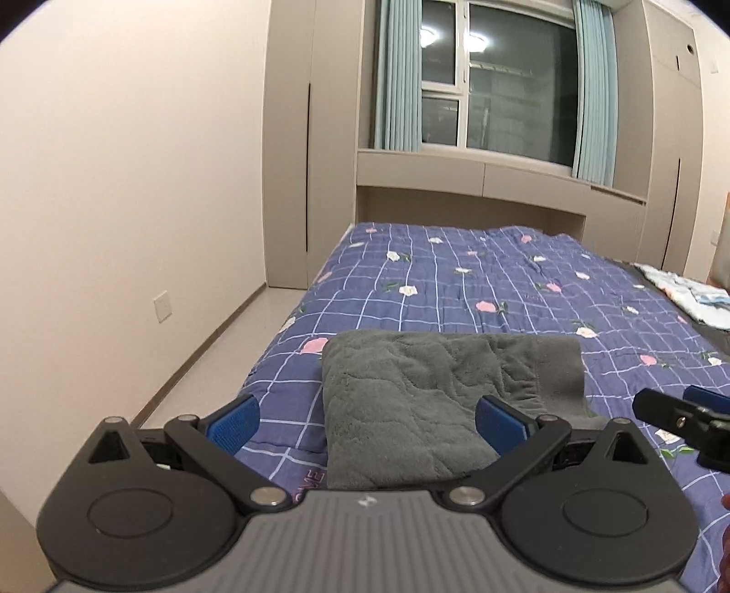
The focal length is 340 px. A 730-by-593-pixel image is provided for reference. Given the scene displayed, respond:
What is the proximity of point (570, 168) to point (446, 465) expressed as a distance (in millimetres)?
2733

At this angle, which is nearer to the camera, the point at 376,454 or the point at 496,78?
the point at 376,454

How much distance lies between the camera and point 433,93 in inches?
79.19

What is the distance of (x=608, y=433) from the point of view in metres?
0.076

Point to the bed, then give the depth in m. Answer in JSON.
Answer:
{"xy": [479, 283], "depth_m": 0.797}

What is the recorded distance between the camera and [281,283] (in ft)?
6.828

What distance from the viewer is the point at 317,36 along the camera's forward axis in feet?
4.577

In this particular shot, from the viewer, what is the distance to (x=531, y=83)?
1977 mm

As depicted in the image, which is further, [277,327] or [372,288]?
[277,327]

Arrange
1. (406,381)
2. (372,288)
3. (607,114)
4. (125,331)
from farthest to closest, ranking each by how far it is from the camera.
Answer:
1. (607,114)
2. (125,331)
3. (372,288)
4. (406,381)

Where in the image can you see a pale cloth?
[684,292]

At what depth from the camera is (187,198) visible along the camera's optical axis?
45.73 inches

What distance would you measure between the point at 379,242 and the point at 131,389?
979mm

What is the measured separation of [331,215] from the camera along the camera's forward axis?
1866 millimetres

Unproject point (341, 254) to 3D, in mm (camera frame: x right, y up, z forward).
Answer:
(-84, 188, 1002)

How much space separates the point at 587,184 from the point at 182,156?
6.815 ft

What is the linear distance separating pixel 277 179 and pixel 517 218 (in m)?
1.468

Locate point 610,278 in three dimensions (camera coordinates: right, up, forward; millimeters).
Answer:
(783, 127, 893)

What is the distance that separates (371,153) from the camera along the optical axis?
1.696m
